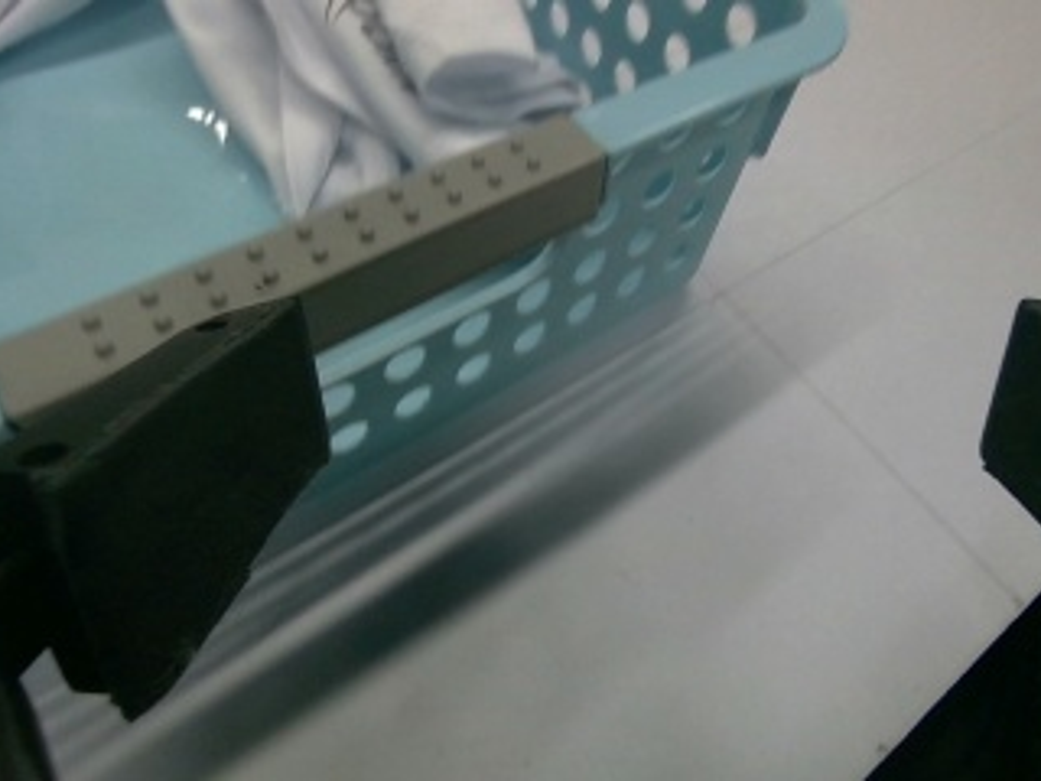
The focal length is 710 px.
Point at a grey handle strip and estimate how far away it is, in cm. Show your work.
Location: (304, 258)
Edge pixels: (0, 409), (607, 164)
Size in pixels = sqrt((607 - 0)^2 + (409 - 164)^2) = 655 px
Actual size: about 7.9 cm
Depth = focal length * actual size / size in pixels = 710 * 7.9 / 655 = 8.6 cm
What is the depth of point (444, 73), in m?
0.161
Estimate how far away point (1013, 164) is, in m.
0.245
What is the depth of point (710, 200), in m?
0.160
